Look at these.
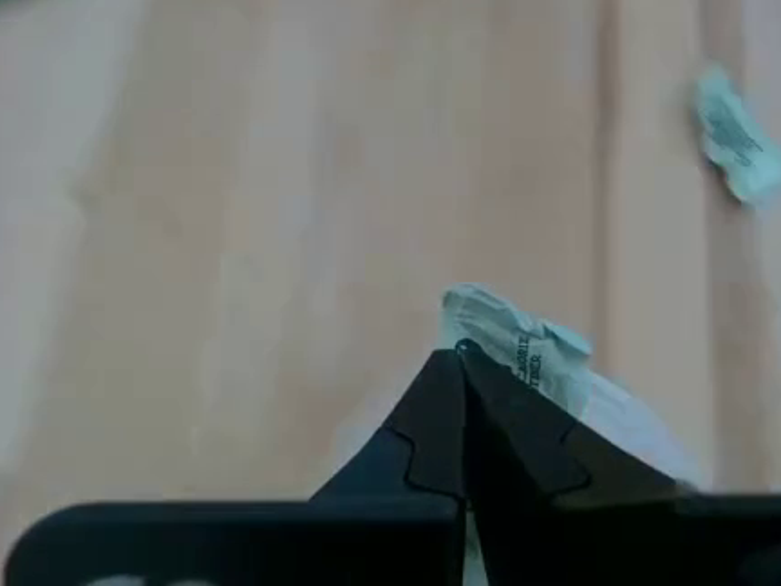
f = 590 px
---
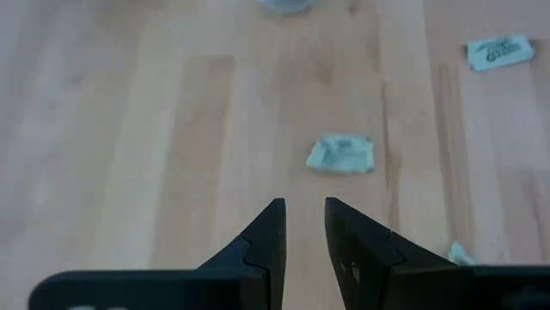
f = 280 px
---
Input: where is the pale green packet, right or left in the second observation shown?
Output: right
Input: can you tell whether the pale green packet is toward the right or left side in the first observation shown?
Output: right
